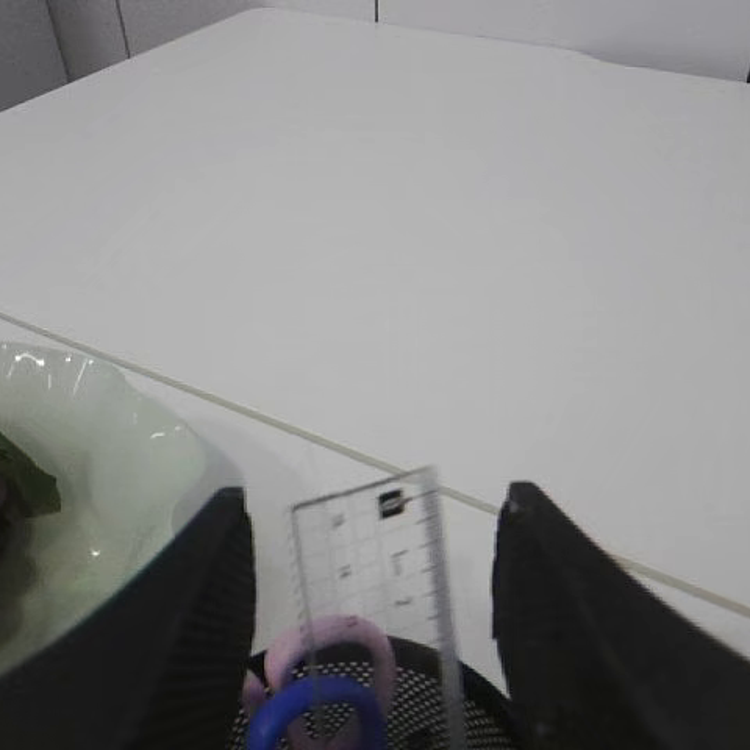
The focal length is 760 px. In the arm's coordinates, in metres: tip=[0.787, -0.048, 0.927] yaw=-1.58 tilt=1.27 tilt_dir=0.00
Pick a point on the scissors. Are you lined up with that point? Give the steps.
Scissors: at (278, 714)
Spot straight below the gripper: below the image
Gap right in the image ≈ -0.017 m
Gap up in the image ≈ -0.015 m (as if seen from straight overhead; perspective puts the point's pixel above the landing spot)
Image right, in the arm's axes = (cos(yaw), sin(yaw)) = (cos(-1.58), sin(-1.58)) = (-0.009, -1.000)
Image up, in the arm's axes = (-sin(yaw), cos(yaw)) = (1.000, -0.009)
Move = gap right × image right + gap up × image up = -0.017 × (-0.009, -1.000) + (-0.015) × (1.000, -0.009) = (-0.015, 0.017) m
Target = tip + move = (0.787, -0.048) + (-0.015, 0.017) = (0.772, -0.031) m
Distance to move = √((-0.015)² + 0.017²) = 0.023 m
Lined up (within 0.02 m)? 0.023 ≥ 0.02, so no
